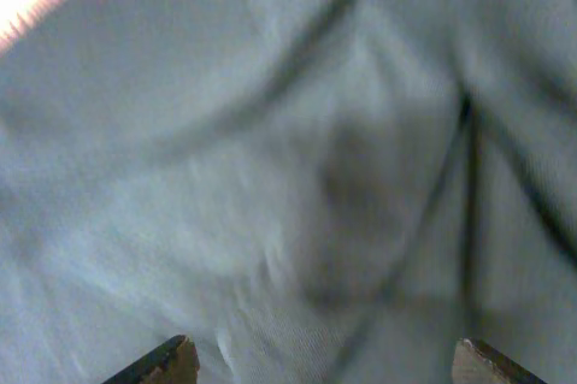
Measure how far the cloth seen at <325, 184> sits above or below the gripper's centerline in the wrist view. Report lengths in centimeters.
Answer: Up by 1.9 cm.
How much more forward travel do the fingers need to be level with the cloth seen at <325, 184>, in centimeters?
Answer: 7.0 cm.
